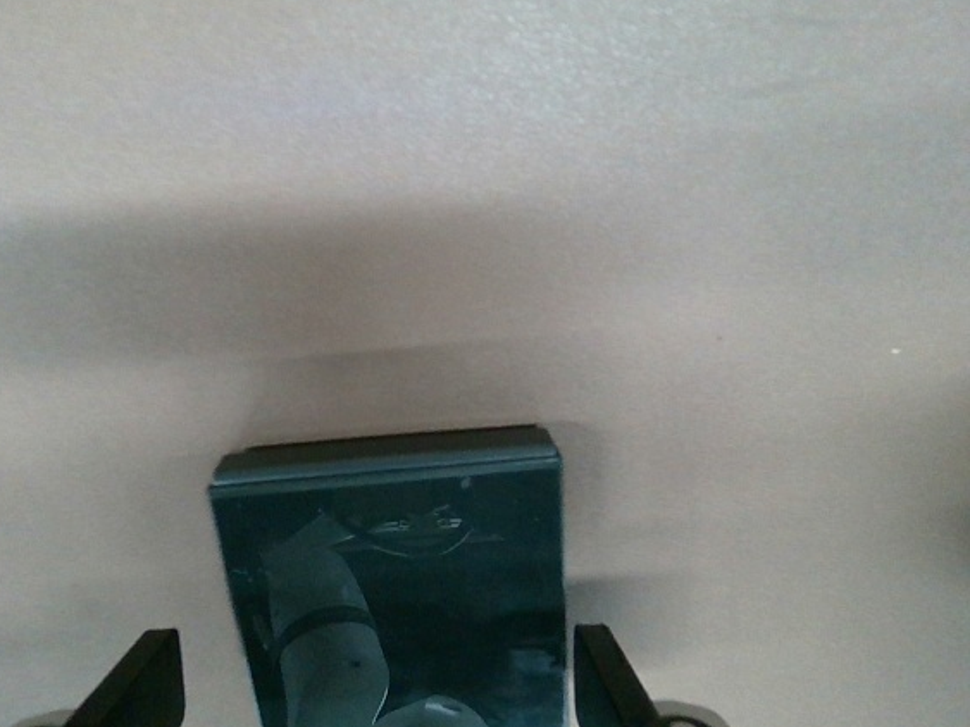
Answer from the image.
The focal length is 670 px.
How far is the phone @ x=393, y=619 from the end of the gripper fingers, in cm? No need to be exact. around 2 centimeters
